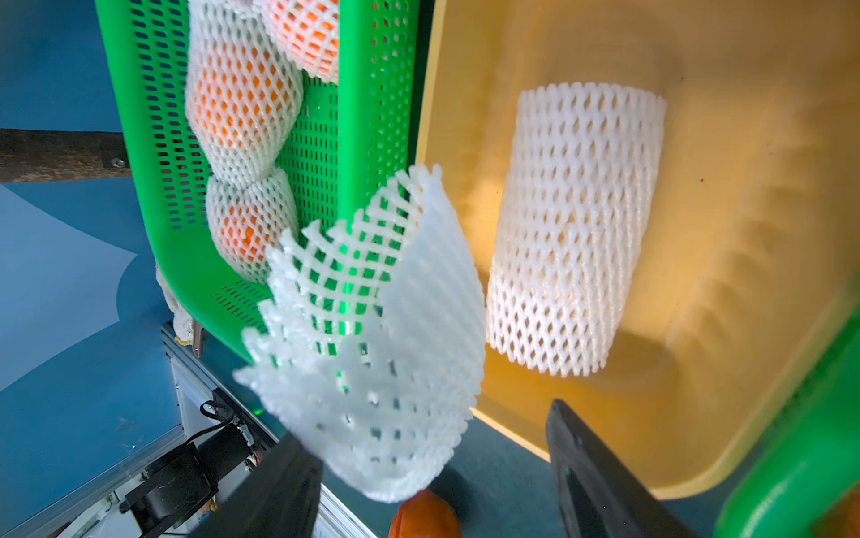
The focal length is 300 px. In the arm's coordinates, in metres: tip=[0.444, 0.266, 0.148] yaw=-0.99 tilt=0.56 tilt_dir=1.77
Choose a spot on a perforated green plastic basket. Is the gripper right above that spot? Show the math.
Perforated green plastic basket: pixel (345, 148)
Going straight down, the gripper lands at: (511, 314)
Gap right in the picture ≈ -0.067 m
Gap up in the picture ≈ 0.081 m
Picture right, in the arm's axes = (cos(yaw), sin(yaw)) = (cos(-0.99), sin(-0.99)) = (0.549, -0.836)
Picture up, in the arm's axes = (-sin(yaw), cos(yaw)) = (0.836, 0.549)
Move = gap right * picture right + gap up * picture up = -0.067 * (0.549, -0.836) + 0.081 * (0.836, 0.549) = (0.031, 0.100) m
Target = tip + move = (0.444, 0.266) + (0.031, 0.100) = (0.475, 0.366) m
Distance to move = sqrt(0.031^2 + 0.100^2) = 0.105 m
Lined up (within 0.02 m)? 0.105 >= 0.02, so no
